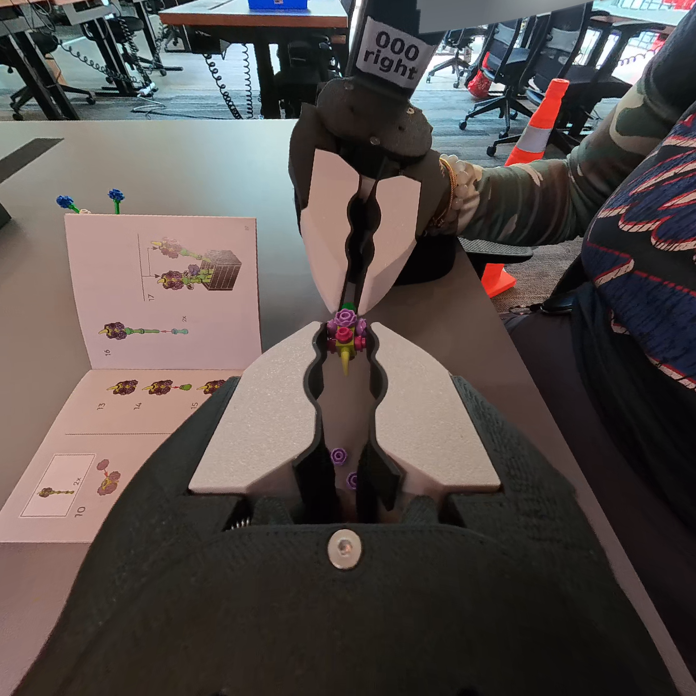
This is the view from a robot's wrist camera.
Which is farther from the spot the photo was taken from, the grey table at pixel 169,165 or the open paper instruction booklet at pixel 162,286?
The grey table is the farther one.
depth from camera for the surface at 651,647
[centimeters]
Its depth is about 4.2 cm.
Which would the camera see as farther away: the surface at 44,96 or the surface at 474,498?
It would be the surface at 44,96.
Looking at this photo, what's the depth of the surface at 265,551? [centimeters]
Estimated at 4.9 cm.
